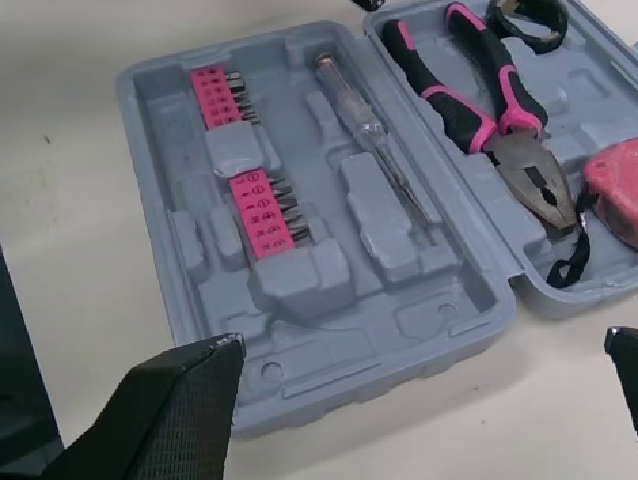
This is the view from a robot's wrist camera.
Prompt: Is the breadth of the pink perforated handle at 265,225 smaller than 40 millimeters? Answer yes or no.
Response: yes

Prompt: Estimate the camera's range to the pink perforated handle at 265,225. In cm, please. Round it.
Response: about 22 centimeters

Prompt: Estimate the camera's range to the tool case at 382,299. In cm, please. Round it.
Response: about 21 centimeters

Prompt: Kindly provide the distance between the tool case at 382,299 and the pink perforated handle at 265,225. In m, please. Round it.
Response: about 0.06 meters

